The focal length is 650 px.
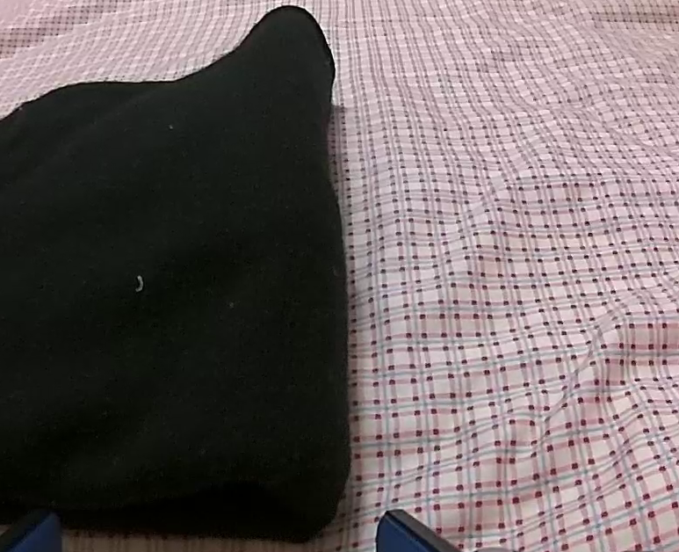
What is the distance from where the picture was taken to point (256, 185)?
22.0 centimetres

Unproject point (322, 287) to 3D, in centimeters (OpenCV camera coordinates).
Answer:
(-0.5, 0.4, 19.9)

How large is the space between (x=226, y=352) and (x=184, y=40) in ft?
1.129

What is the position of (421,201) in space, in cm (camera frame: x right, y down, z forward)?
(3.5, -3.1, 27.3)

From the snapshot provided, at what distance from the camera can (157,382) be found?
17.8cm

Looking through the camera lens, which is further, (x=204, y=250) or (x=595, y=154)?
(x=595, y=154)

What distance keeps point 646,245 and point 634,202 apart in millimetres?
26

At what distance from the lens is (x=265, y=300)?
0.633 feet

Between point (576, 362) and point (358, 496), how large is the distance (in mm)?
86

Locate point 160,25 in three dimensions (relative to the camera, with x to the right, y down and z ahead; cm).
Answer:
(-13.5, -20.6, 48.8)

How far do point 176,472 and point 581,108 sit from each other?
277 mm

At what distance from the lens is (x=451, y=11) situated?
1.454 ft

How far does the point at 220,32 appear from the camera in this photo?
17.94 inches

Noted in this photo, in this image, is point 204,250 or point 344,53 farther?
point 344,53

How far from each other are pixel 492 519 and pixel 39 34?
0.560 m

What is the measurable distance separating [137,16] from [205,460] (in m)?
0.474

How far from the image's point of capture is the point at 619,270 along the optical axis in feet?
0.779

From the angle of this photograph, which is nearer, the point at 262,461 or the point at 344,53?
the point at 262,461

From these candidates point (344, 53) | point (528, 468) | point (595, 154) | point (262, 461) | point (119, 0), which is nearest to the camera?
point (262, 461)

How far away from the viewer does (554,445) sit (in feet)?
0.613

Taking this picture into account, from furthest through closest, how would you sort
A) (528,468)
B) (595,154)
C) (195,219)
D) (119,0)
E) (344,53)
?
1. (119,0)
2. (344,53)
3. (595,154)
4. (195,219)
5. (528,468)

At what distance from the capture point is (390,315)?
0.753 ft

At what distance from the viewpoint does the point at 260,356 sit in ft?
0.592
